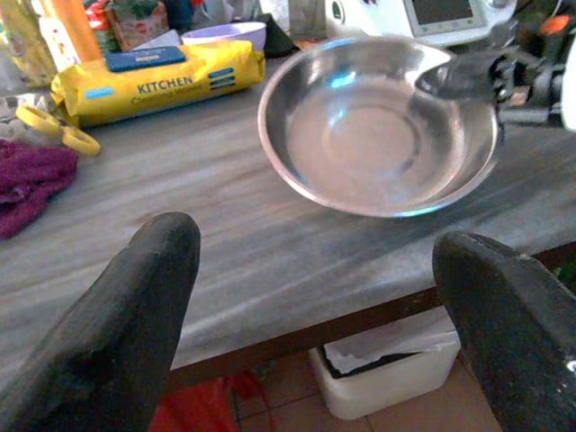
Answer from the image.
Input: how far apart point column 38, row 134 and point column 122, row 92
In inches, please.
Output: 4
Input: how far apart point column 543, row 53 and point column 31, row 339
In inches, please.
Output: 12
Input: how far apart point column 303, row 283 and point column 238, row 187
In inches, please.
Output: 5
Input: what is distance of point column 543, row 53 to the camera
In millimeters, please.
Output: 209
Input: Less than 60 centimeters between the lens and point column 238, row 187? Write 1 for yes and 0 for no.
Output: 1
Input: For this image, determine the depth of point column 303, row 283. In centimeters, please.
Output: 19
